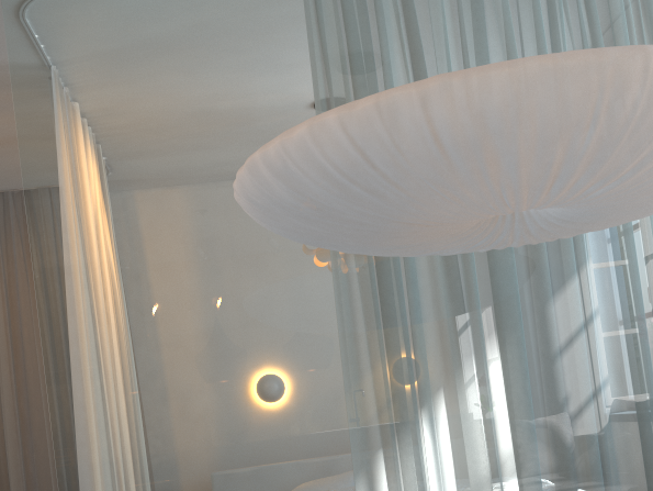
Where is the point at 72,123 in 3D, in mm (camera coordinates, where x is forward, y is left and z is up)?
(3726, 937, 443)

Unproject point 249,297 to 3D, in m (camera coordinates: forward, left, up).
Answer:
(3.66, 0.29, -0.19)

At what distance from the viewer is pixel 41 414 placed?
639cm

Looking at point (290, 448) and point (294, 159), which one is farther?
point (290, 448)

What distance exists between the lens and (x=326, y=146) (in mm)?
2097

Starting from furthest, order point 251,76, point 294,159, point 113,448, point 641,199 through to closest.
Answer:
point 251,76 → point 113,448 → point 641,199 → point 294,159

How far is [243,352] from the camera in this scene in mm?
3613

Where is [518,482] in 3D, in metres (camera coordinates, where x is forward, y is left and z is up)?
(3.60, -0.73, -0.90)

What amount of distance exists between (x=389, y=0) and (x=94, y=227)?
1.43 meters

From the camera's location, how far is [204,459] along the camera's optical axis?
3531 millimetres

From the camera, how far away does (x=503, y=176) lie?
2.11m

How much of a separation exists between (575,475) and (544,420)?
0.79 feet

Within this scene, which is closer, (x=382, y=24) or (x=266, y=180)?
(x=266, y=180)

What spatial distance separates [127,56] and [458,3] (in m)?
1.29

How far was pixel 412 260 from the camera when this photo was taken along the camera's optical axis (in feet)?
12.2

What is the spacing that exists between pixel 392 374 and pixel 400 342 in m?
0.13

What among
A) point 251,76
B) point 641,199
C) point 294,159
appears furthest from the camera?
point 251,76

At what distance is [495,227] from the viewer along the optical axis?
270 cm

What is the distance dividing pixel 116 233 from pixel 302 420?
0.97 m

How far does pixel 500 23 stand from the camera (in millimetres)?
3934

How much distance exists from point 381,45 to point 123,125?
3.39 feet

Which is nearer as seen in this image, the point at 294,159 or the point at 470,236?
the point at 294,159

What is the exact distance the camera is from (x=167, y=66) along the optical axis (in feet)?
12.4
